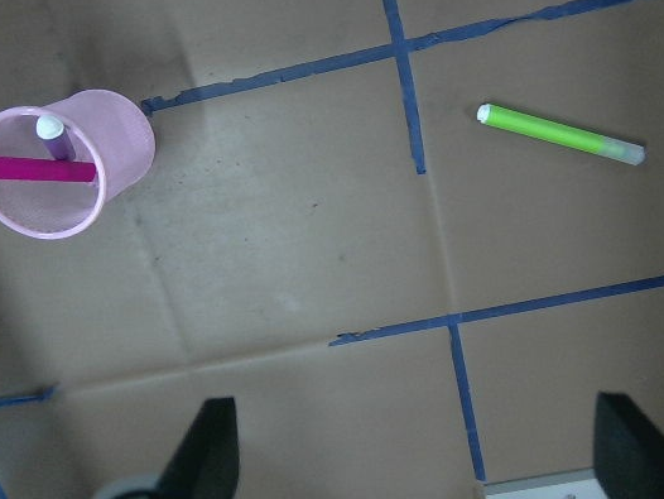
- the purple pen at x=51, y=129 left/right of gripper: left
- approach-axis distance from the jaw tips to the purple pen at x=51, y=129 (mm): 227
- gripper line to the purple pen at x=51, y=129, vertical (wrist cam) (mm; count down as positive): -81
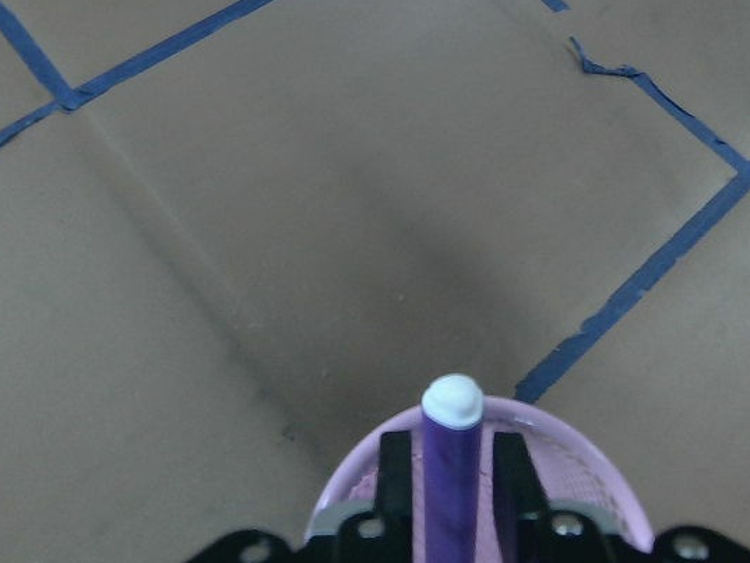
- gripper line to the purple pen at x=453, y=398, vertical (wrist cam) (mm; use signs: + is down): -23
